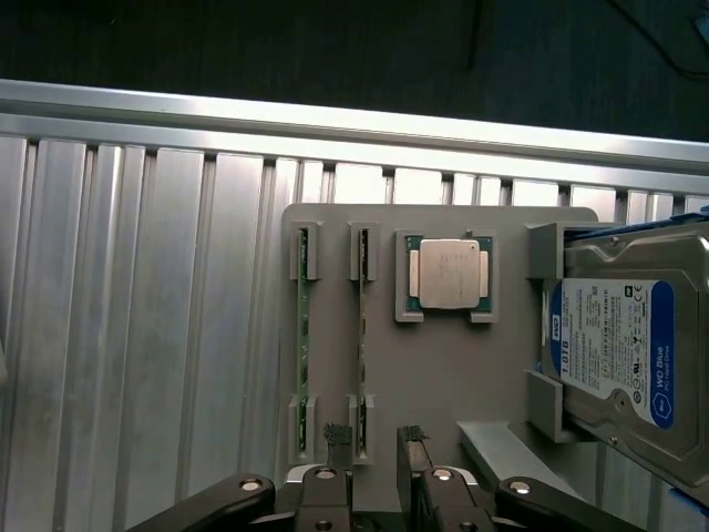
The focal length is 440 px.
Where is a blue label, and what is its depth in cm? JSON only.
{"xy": [660, 366], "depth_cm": 17.3}
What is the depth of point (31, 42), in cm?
113.0
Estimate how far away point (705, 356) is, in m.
0.153
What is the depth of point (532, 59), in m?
1.182
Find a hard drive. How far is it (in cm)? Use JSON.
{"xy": [626, 337], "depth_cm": 19.5}
